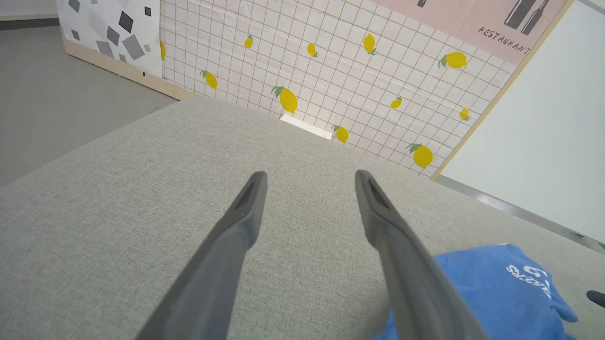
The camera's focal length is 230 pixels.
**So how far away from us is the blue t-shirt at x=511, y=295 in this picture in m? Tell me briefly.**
Estimated at 0.219 meters.

